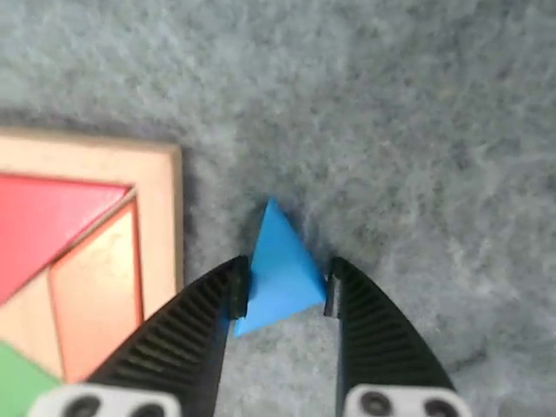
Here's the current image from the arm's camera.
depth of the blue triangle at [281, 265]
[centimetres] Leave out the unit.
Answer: 10.8
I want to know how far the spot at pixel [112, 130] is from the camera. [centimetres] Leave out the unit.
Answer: 10.5
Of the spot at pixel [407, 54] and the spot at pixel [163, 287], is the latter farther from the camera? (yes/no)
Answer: Yes.
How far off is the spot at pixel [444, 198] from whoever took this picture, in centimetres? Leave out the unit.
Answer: 10.9
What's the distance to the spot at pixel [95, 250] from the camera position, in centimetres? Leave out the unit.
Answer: 11.0
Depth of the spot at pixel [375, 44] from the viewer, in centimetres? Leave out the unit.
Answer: 9.3
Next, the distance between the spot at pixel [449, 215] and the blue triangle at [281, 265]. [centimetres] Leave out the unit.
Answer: 4.9
